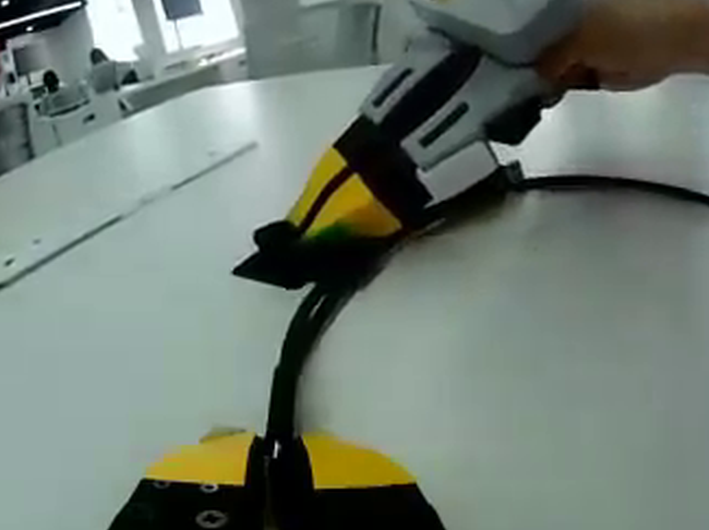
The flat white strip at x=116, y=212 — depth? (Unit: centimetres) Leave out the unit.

33.6

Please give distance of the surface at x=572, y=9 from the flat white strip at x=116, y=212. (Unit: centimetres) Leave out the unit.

34.4

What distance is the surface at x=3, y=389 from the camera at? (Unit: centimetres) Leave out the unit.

16.0

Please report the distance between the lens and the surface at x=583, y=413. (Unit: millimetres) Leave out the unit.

122

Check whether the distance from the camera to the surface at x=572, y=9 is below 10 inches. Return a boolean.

true

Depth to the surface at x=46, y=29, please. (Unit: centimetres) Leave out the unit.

471.6

